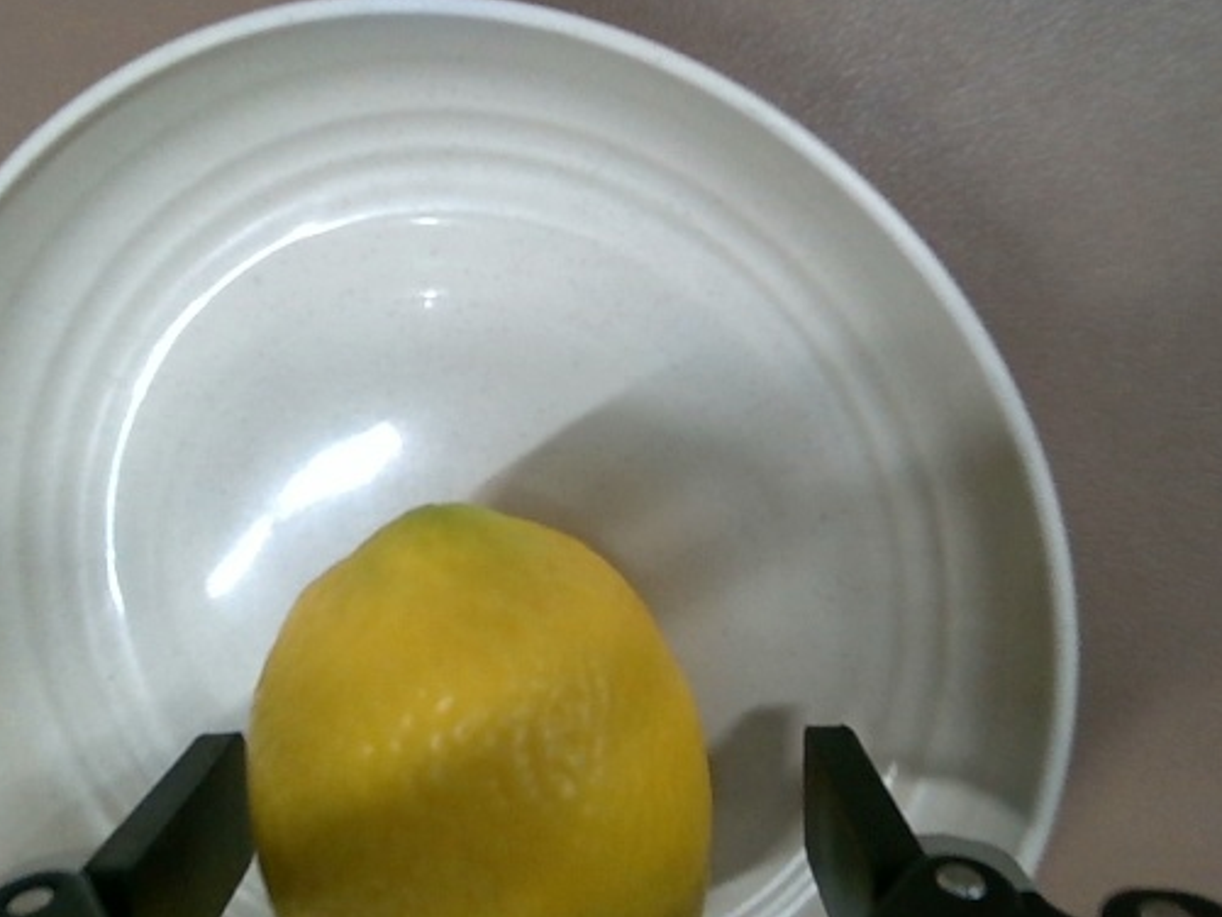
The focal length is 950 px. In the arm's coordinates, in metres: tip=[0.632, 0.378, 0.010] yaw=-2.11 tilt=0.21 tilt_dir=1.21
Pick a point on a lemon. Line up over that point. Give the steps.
Lemon: pixel (481, 752)
Where the gripper would land: (541, 719)
Gap right in the image ≈ 0.009 m, after correcting for the viewing angle (in raw pixels, the point is left of the landing spot)
Gap up in the image ≈ 0.028 m, after correcting for the viewing angle (in raw pixels, the point is below the landing spot)
Image right, in the arm's axes = (cos(yaw), sin(yaw)) = (cos(-2.11), sin(-2.11)) = (-0.513, -0.858)
Image up, in the arm's axes = (-sin(yaw), cos(yaw)) = (0.858, -0.513)
Move = gap right * image right + gap up * image up = 0.009 * (-0.513, -0.858) + 0.028 * (0.858, -0.513) = (0.019, -0.022) m
Goal = tip + move = (0.632, 0.378) + (0.019, -0.022) = (0.651, 0.356) m
Distance to move = sqrt(0.019^2 + (-0.022)^2) = 0.029 m
Lined up before the move (within 0.02 m)? 0.029 >= 0.02, so no
